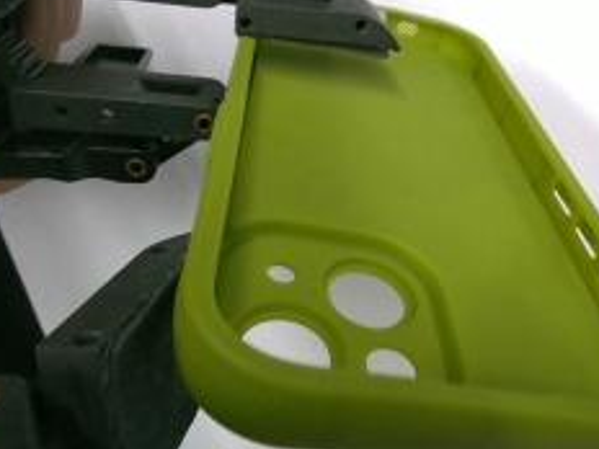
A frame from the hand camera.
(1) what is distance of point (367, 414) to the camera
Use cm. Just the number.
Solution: 6.0
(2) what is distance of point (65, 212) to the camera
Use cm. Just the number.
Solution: 24.6
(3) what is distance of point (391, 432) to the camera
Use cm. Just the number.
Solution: 6.2
